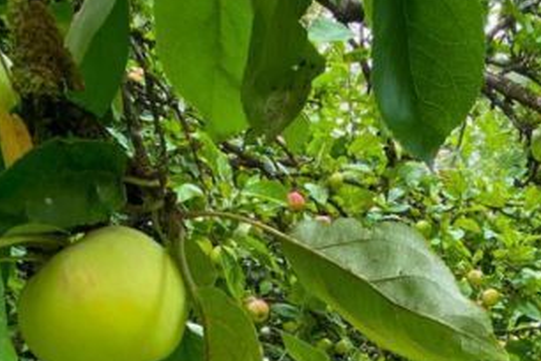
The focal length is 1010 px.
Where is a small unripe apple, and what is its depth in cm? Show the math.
Position in the image: (105, 305)
Opposite edges: (22, 335), (181, 276)
Apparent size = sqrt((181 - 22)^2 + (335 - 276)^2) = 170 px
True size ≈ 6.1 cm
Depth = focal length * true size / apparent size = 1010 * 6.1 / 170 = 36.2 cm
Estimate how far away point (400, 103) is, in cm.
43.2
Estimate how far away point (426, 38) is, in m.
0.421
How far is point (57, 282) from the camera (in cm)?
36.3
